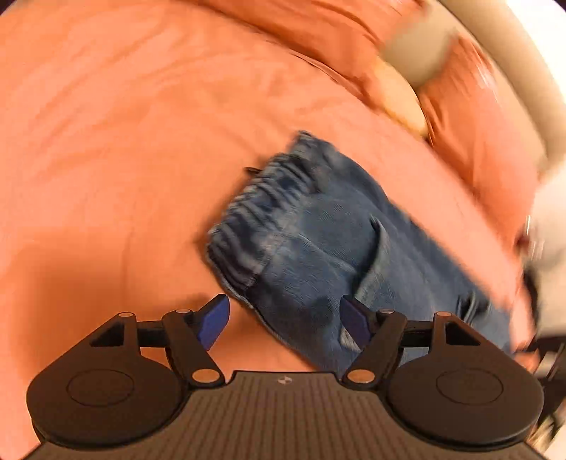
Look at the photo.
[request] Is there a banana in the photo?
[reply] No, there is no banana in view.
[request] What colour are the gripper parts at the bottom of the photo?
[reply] Black
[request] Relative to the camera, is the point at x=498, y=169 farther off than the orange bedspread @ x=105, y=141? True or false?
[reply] true
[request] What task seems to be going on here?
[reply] The gripper seems to be handling a piece of dark cloth, perhaps to fold it or pick it up.
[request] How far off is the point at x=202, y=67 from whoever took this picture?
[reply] 11.7 inches
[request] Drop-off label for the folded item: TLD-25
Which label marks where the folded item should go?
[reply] The folded item should go to TLD-25.
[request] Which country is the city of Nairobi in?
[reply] Kenya
